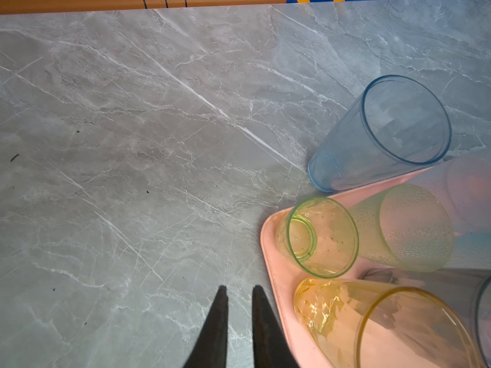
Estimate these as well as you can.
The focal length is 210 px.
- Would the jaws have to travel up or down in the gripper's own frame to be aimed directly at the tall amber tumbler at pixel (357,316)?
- Down.
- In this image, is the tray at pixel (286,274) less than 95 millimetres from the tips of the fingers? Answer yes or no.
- No.
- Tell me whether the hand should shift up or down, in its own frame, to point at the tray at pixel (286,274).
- Down.
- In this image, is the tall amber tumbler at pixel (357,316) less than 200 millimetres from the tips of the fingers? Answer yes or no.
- Yes.
